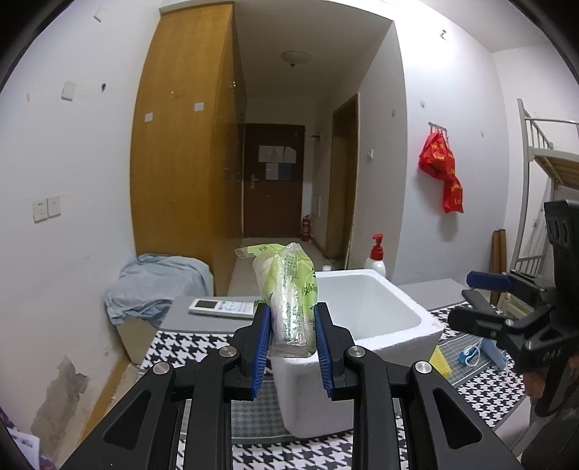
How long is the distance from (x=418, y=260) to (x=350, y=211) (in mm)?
1046

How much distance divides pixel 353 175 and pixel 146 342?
7.586 feet

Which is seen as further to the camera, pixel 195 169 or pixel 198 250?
pixel 198 250

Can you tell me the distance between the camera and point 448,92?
1110 millimetres

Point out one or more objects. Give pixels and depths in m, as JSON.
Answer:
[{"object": "green plastic-wrapped pack", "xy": [289, 289], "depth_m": 0.125}]

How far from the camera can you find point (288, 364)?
159mm

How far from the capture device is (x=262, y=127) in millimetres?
3409

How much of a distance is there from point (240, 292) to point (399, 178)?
170.7 cm

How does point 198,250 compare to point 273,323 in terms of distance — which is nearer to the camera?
point 273,323

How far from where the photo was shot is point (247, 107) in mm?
3252

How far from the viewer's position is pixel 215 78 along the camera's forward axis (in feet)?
3.386

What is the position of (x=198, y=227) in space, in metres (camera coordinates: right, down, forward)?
(-0.587, -0.151, 1.328)

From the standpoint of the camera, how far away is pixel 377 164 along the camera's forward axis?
1.667 meters

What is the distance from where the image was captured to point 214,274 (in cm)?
146.0

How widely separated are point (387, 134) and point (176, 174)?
154.9cm

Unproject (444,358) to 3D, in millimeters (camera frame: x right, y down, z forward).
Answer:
(305, 211, 327)

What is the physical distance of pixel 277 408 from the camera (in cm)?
25.8

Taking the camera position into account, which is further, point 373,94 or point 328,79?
point 328,79
